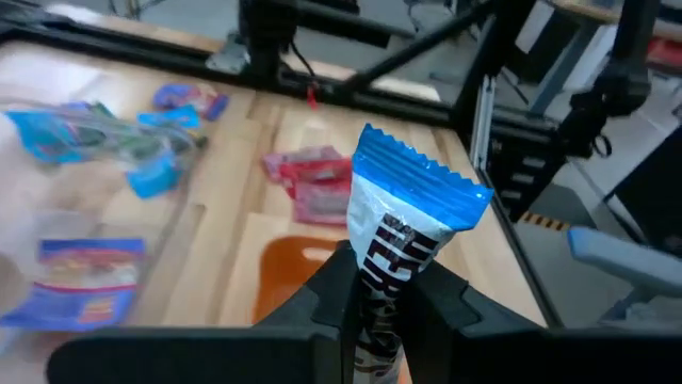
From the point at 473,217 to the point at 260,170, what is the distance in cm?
37.9

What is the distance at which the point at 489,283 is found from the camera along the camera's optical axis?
14.75 inches

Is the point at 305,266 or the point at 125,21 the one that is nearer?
the point at 305,266

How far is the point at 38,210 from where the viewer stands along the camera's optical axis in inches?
12.36

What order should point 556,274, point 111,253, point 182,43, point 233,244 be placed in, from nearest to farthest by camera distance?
point 111,253 < point 233,244 < point 182,43 < point 556,274

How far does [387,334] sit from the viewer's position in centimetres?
9.0

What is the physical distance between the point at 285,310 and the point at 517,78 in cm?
429.0

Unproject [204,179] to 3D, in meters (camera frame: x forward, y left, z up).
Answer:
(0.393, 0.159, 0.018)

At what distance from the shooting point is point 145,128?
0.41 m

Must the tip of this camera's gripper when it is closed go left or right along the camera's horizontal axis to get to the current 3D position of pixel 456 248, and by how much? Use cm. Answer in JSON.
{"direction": "right", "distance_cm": 12.2}

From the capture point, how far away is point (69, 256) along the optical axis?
27.3 cm

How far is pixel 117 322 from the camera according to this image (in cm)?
24.3

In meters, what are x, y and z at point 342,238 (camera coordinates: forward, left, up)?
(0.374, 0.002, -0.046)

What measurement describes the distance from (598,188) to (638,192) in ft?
1.24

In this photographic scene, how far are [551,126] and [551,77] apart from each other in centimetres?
182.4

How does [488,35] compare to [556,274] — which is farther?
[556,274]

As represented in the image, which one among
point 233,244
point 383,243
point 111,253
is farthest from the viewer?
point 233,244

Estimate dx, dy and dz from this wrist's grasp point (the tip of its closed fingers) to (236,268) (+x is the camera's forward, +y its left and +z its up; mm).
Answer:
(208, 110, -48)

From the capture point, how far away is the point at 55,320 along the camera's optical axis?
0.23 meters

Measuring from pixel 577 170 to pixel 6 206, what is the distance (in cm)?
314.7

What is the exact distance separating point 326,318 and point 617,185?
2927mm

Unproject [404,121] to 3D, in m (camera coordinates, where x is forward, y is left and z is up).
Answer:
(0.617, -0.108, 0.132)

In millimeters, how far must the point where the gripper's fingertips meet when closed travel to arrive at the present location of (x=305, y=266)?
200

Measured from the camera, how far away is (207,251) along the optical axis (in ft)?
1.06

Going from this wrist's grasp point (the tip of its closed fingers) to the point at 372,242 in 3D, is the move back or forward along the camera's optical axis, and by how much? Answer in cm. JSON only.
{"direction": "back", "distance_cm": 2.7}

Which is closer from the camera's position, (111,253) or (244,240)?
(111,253)

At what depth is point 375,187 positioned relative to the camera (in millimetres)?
83
